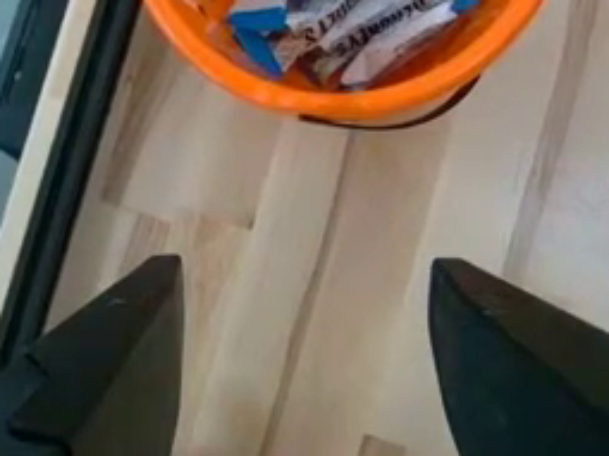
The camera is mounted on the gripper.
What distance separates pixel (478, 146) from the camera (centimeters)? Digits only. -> 41.8
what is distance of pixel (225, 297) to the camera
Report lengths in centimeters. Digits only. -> 42.7
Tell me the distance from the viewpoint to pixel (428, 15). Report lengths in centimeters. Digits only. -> 34.7
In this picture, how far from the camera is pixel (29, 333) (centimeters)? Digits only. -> 42.4
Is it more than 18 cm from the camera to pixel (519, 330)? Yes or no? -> no
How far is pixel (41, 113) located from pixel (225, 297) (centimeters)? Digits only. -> 14.6
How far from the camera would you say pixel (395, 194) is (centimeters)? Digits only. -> 42.1
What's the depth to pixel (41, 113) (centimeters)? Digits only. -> 42.3
